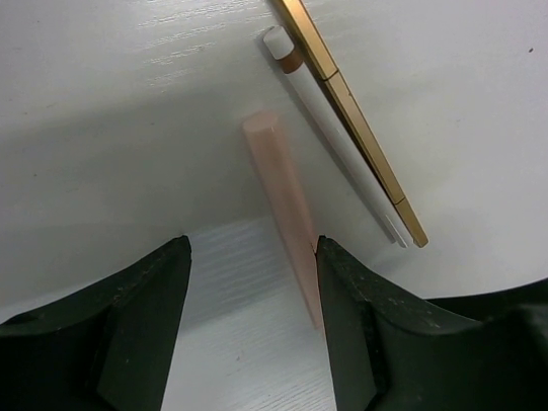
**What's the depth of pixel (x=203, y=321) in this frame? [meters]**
Approximately 0.172 m.

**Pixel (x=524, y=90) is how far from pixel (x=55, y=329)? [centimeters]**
About 21.3 cm apart.

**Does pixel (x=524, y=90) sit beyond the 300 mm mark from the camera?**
Nope

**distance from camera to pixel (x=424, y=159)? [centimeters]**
Its depth is about 18.2 cm.

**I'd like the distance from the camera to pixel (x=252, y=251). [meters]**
I'd say 0.165 m.

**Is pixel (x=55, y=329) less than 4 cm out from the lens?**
Nope

